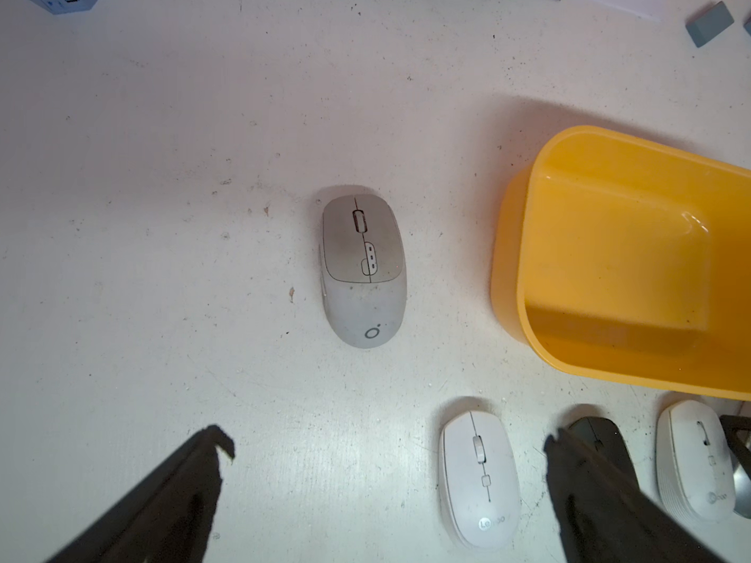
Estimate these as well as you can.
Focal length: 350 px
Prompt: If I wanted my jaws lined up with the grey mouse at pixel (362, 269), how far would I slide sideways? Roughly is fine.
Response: left by 14 mm

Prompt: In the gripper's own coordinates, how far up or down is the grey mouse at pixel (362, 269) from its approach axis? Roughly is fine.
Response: down by 33 mm

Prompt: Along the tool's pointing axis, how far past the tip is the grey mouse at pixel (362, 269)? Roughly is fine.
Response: 153 mm

